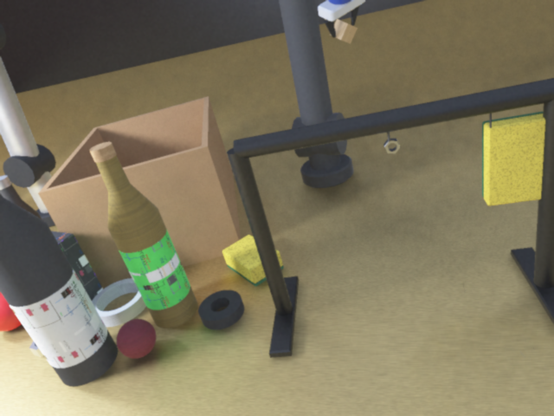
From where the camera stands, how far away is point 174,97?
2348mm

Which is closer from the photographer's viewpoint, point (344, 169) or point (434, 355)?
point (434, 355)

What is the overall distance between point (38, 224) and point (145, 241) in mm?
138

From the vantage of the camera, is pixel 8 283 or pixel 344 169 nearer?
pixel 8 283

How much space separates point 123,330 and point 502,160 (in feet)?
1.81

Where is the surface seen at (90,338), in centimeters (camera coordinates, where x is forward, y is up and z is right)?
(61.5, -18.6, -26.6)

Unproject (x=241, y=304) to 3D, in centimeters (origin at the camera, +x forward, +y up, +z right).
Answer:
(67.5, -15.1, -5.6)

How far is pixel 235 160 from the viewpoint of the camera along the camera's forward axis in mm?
521

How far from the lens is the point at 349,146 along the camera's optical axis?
1173 mm

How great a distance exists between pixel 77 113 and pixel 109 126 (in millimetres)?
1764

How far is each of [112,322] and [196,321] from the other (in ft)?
0.50

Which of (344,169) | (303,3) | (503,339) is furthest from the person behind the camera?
(344,169)

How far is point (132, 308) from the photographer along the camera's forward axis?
733mm

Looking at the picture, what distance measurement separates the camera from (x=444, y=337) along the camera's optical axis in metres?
0.55

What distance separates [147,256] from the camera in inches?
24.74

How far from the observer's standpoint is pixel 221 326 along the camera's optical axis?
659mm

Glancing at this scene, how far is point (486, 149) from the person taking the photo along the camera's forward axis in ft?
1.63

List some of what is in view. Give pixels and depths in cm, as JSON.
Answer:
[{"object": "ball", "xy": [136, 338], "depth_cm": 62.0}, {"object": "block", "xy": [344, 31], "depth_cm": 115.4}, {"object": "bottle", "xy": [144, 244], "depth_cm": 62.1}]
